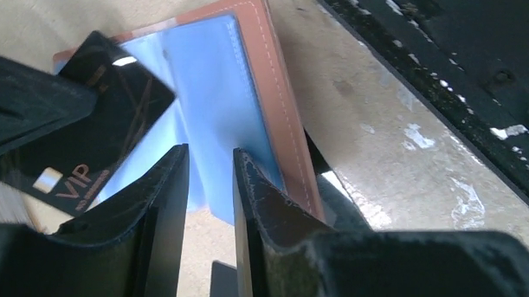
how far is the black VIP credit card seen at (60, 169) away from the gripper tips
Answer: 88 millimetres
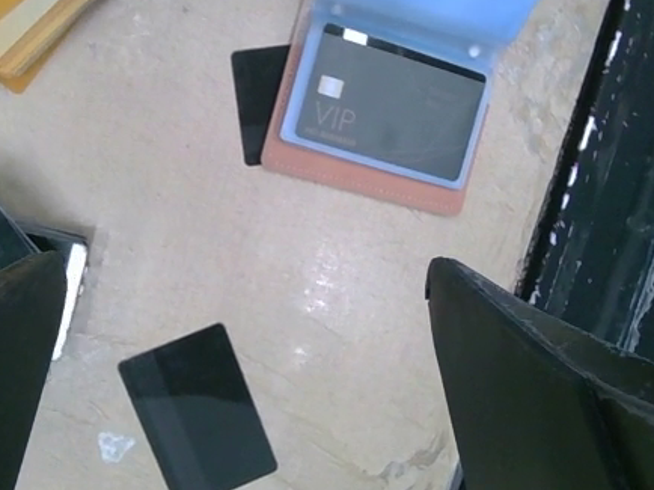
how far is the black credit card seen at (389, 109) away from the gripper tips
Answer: 173 millimetres
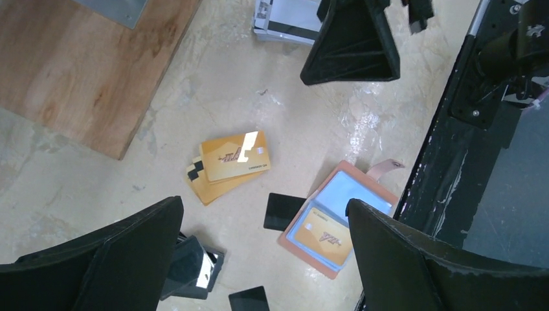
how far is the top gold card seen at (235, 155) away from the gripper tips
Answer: 236 millimetres
